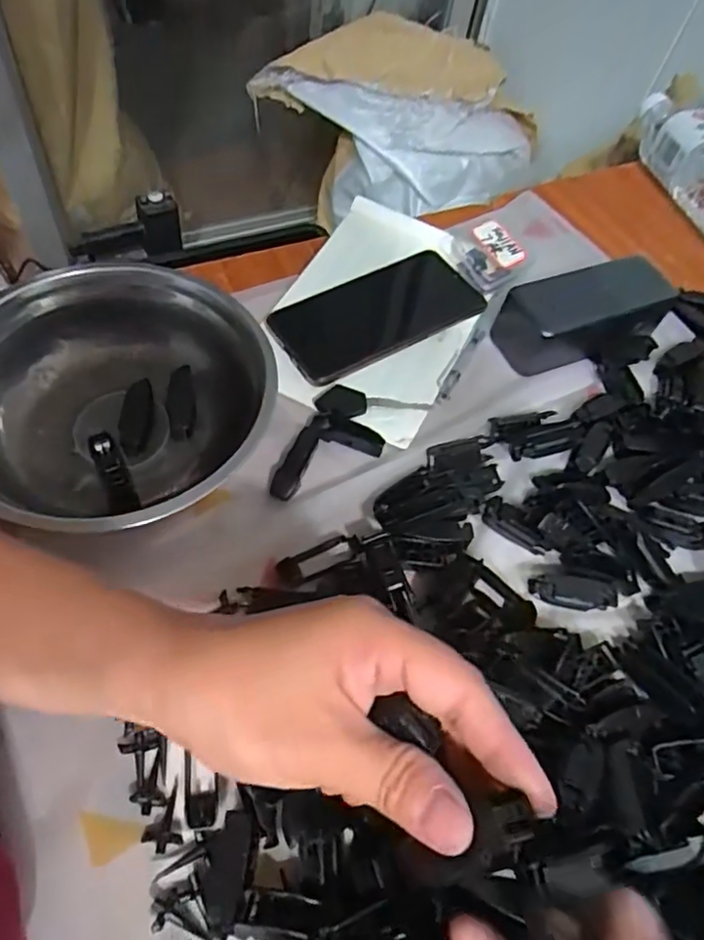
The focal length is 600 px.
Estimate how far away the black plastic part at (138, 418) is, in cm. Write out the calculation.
Edge pixels: (145, 378), (128, 458)
Physical size parallel to the image plane ≈ 5.7 cm
Apparent size = √((145 - 128)² + (458 - 378)²) = 82 px
Distance from the camera = focal length × physical size / apparent size = 600 × 5.7 / 82 = 41.7 cm
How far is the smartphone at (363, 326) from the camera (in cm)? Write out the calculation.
Edge pixels: (287, 355), (459, 273)
Physical size parallel to the image plane ≈ 15.4 cm
Apparent size = √((459 - 287)² + (355 - 273)²) = 191 px
Distance from the camera = focal length × physical size / apparent size = 600 × 15.4 / 191 = 48.4 cm
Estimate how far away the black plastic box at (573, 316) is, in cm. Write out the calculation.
Edge pixels: (491, 341), (676, 289)
Physical size parallel to the image plane ≈ 14.9 cm
Apparent size = √((676 - 491)² + (341 - 289)²) = 192 px
Distance from the camera = focal length × physical size / apparent size = 600 × 14.9 / 192 = 46.6 cm
